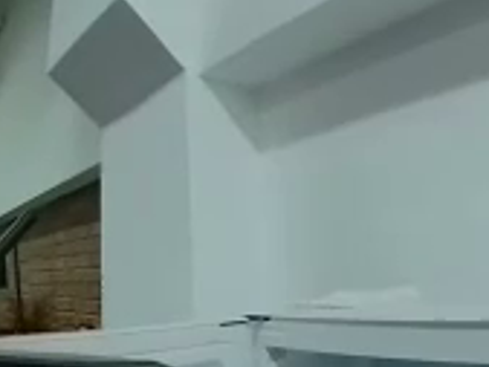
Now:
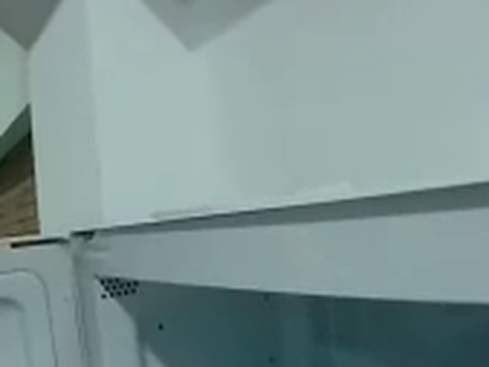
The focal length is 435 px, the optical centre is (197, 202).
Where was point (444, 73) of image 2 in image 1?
[472, 207]
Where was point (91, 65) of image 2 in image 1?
[187, 163]
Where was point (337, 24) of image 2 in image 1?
[393, 158]
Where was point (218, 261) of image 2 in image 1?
[389, 343]
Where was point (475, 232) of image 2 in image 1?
out of view
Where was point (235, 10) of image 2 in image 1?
[305, 129]
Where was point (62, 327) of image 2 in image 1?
out of view
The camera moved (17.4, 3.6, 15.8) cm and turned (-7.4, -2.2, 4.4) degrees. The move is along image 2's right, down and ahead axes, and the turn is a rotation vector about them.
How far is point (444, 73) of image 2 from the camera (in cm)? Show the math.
Match in image 1: (472, 207)
Lens distortion: too large to triangulate
Depth by eye: about 42.1 cm
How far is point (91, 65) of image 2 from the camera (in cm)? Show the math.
Match in image 1: (187, 163)
Lens distortion: too large to triangulate
Depth by eye: about 67.8 cm
